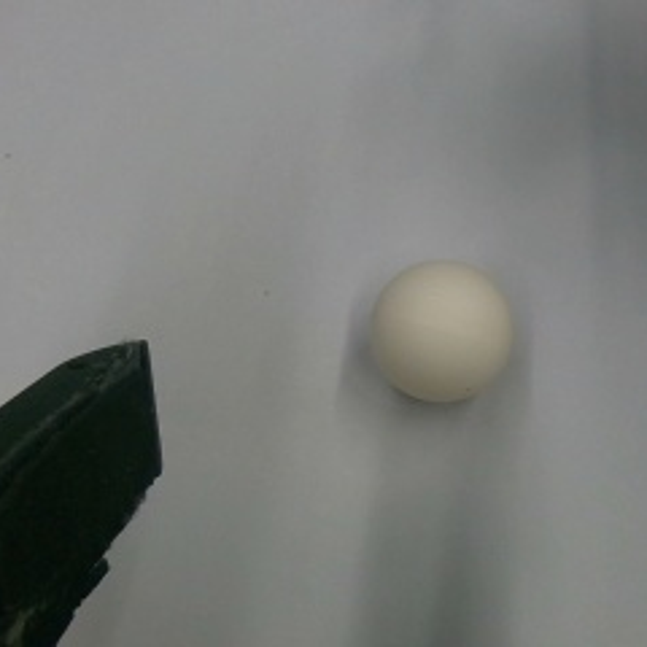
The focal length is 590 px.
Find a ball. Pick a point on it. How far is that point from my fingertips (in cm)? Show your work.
Where the fingertips would meet: pixel (440, 362), depth ≈ 11.4 cm
Ball: pixel (440, 332), depth ≈ 15.2 cm
Ahead = object depth - fingertip depth = 15.2 - 11.4 = 3.8 cm
Right of the fingertips ≈ 0.3 cm
Down from the fingertips ≈ -0.5 cm
Total distance = sqrt(ahead^2 + right^2 + down^2) = sqrt(3.8^2 + 0.3^2 + (-0.5)^2) = 3.8 cm
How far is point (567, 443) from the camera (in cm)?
17.5
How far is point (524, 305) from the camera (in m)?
0.195
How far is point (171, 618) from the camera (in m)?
0.160
